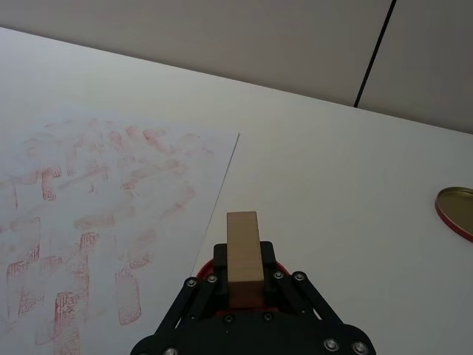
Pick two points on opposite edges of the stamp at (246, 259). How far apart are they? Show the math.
Actual span ≈ 1.9 cm
Edge pixels: (226, 260), (262, 259)
Span in the image = √((262 − 226)² + (260 − 259)²) = 36 px
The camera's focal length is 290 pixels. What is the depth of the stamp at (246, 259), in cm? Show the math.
Distance = focal length × actual span ÷ span in the image = 290 × 1.9 ÷ 36 = 15.3 cm
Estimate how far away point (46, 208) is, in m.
0.214
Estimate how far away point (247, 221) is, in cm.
17.0
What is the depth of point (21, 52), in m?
0.426
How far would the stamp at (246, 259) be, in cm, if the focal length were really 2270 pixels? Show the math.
Distance = focal length × actual span ÷ span in the image = 2270 × 1.9 ÷ 36 = 119.8 cm
